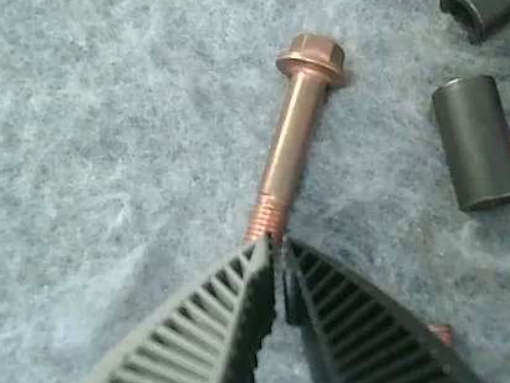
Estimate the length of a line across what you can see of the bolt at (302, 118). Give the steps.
Physical size ~ 5.3 cm
Endpoints: (280, 242), (317, 35)
Size in the image = sqrt((317 - 280)**2 + (242 - 35)**2) = 210 px
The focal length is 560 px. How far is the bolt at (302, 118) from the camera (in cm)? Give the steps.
Distance = focal length * physical size / size in the image = 560 * 5.3 / 210 = 14.1 cm
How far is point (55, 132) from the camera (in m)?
0.146
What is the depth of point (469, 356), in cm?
14.0
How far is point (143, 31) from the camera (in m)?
0.151
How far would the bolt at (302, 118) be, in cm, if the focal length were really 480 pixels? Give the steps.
Distance = focal length * physical size / size in the image = 480 * 5.3 / 210 = 12.1 cm
